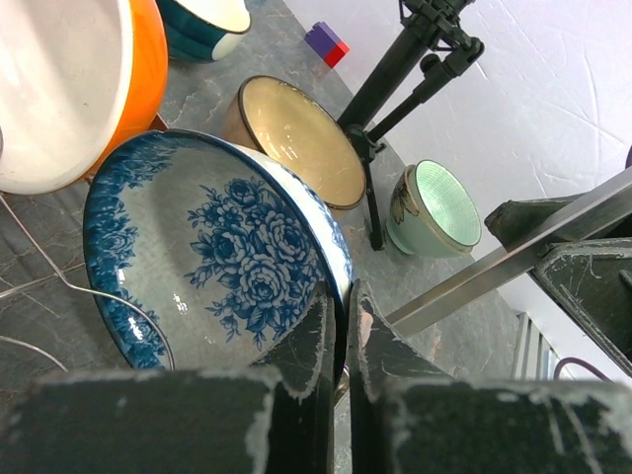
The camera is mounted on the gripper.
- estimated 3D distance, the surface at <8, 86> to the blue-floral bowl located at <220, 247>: 11.5 centimetres
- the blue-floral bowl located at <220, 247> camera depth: 18.8 centimetres
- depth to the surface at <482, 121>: 60.5 centimetres
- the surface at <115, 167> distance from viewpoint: 15.7 centimetres
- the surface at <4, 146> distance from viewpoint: 18.8 centimetres
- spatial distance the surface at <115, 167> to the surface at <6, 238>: 10.6 centimetres
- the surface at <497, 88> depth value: 58.3 centimetres
